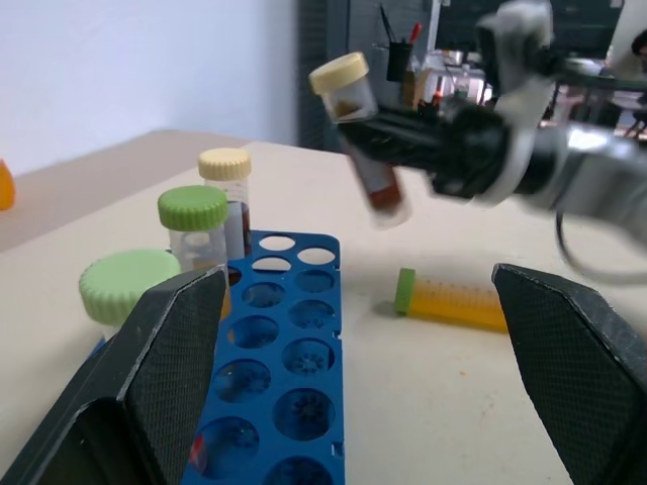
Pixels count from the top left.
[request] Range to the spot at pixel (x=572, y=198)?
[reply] 259 millimeters
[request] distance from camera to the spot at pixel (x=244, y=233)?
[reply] 295 millimeters
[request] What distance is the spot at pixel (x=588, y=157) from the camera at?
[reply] 243 millimeters
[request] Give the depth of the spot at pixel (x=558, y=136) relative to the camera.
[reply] 247 millimeters
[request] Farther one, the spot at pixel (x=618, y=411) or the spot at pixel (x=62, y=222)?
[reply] the spot at pixel (x=62, y=222)
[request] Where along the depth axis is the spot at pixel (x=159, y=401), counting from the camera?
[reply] 64 millimeters
